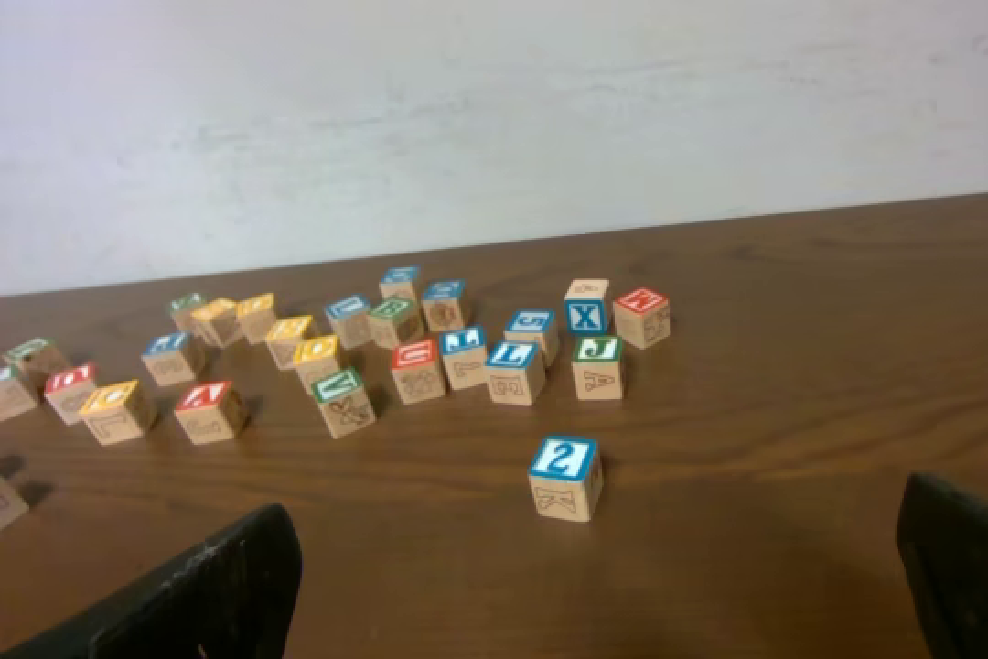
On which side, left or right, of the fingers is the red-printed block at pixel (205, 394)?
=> The red-printed block at pixel (205, 394)? left.
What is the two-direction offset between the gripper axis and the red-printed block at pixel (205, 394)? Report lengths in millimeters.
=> It's 255 mm left and 136 mm down in the gripper's frame.
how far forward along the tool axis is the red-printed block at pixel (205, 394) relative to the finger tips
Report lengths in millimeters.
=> Roughly 270 mm.
